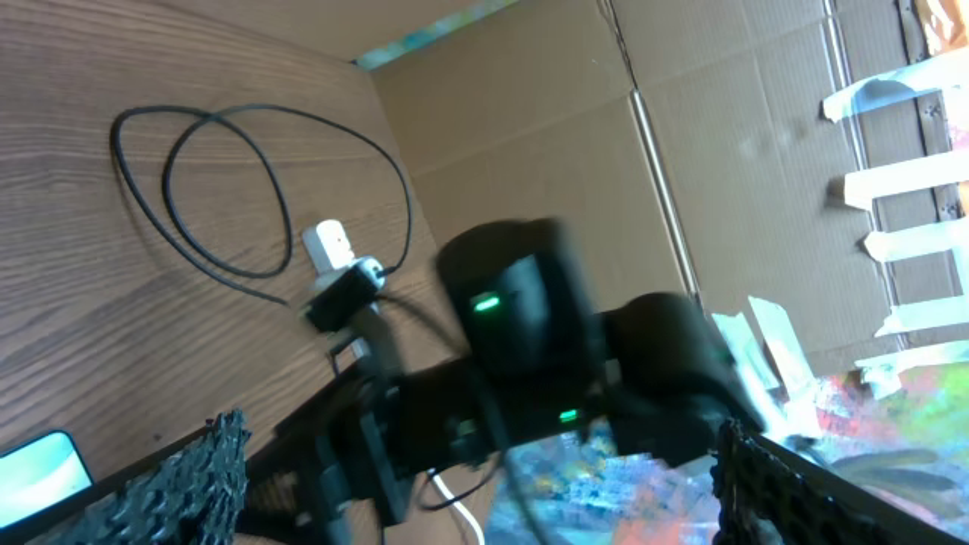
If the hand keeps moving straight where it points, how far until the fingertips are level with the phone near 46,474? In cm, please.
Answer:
The phone near 46,474 is 12.9 centimetres ahead.
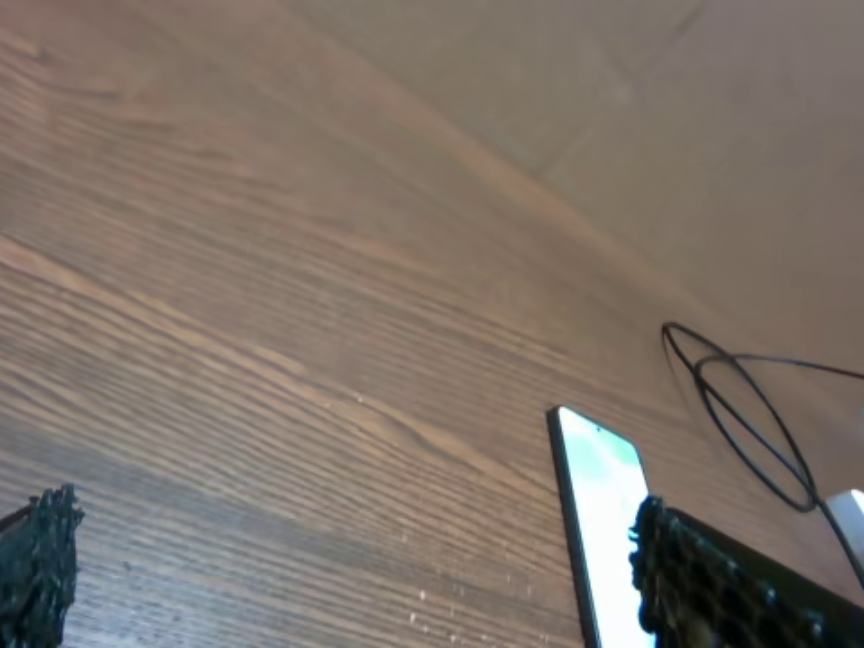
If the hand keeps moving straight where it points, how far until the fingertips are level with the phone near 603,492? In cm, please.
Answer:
The phone near 603,492 is 18.5 centimetres ahead.
